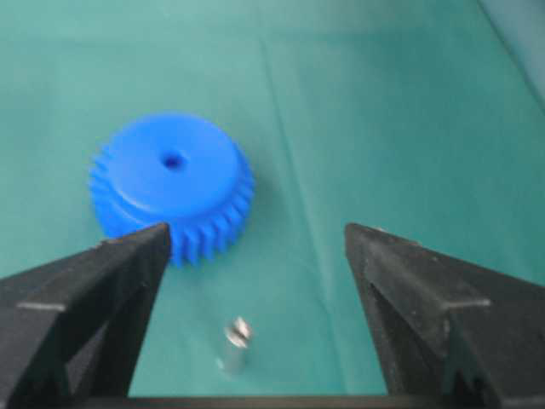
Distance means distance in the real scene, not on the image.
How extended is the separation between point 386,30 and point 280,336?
0.965 feet

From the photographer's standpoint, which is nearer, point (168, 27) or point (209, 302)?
point (209, 302)

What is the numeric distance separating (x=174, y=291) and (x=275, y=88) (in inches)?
7.21

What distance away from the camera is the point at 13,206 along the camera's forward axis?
0.333 meters

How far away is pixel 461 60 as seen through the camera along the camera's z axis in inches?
18.14

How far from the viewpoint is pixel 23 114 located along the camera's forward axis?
0.373 meters

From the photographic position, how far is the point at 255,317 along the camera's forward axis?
317 millimetres

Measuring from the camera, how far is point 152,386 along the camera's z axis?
29.2 cm

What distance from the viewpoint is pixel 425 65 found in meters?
0.454

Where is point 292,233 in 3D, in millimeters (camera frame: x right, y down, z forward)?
(15, 14, 350)

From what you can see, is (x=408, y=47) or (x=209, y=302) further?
(x=408, y=47)

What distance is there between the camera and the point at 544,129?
0.425 metres

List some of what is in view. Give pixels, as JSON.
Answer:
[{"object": "gear", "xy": [172, 184]}, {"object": "shaft", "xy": [236, 345]}]

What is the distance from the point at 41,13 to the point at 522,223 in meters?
0.389

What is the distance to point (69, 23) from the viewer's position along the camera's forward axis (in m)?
0.429

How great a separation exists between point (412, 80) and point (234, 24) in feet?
0.497

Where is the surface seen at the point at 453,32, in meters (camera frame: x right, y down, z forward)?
(0.160, -0.156, 0.481)
